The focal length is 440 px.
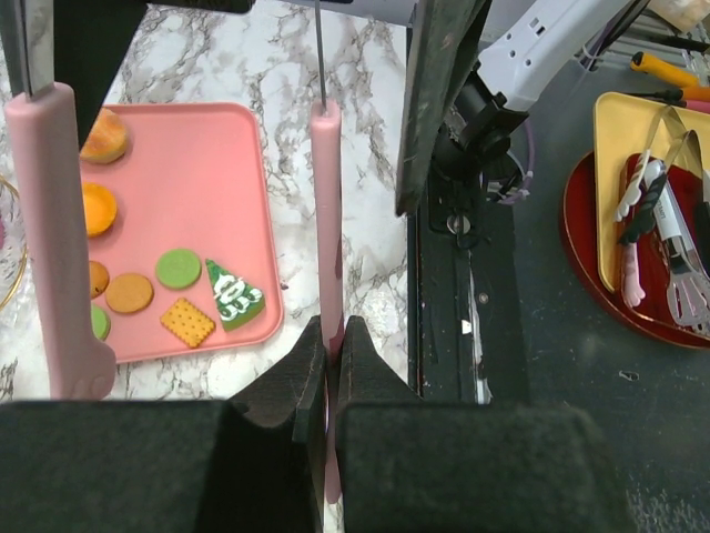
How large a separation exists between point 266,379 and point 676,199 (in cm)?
66.4

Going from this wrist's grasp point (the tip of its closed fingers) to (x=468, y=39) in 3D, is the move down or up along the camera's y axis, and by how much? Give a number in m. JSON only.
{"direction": "up", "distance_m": 0.094}

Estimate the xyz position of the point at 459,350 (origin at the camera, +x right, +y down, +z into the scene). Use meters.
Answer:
(0.113, 0.087, 0.485)

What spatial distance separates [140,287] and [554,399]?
45.9 cm

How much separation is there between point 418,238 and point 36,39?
1.502 ft

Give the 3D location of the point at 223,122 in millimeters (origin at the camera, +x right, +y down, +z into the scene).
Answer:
(-168, -185, 539)

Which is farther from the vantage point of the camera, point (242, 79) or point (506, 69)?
point (242, 79)

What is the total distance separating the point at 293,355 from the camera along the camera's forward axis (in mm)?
106

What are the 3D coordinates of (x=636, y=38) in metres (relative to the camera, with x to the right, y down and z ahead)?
(0.507, -0.426, 0.785)

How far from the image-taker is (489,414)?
3.4 centimetres

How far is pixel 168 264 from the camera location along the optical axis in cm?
45.1

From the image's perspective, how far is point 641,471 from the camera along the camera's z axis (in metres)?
0.471

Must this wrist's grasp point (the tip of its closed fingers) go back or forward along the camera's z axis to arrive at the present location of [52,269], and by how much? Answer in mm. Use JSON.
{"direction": "back", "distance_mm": 51}

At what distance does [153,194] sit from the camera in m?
0.484

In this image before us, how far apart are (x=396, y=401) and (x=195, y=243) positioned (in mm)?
438

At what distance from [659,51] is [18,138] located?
100.2 centimetres

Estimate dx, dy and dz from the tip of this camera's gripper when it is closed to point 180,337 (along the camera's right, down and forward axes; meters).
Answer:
(-0.169, 0.045, 0.277)

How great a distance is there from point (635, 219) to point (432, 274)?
0.253 meters

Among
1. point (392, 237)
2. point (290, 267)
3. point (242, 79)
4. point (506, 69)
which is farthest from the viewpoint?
point (242, 79)

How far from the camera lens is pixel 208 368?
0.428 metres

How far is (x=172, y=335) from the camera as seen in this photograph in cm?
43.0

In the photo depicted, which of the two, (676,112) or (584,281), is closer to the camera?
(584,281)

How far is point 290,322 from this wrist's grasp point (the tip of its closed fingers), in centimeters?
32.1

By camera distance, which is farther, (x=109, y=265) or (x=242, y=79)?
(x=242, y=79)

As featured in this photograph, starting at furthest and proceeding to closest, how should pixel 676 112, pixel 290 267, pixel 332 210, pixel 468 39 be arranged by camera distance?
pixel 676 112
pixel 290 267
pixel 468 39
pixel 332 210

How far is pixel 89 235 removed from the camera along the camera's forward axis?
436 millimetres

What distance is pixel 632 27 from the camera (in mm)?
796
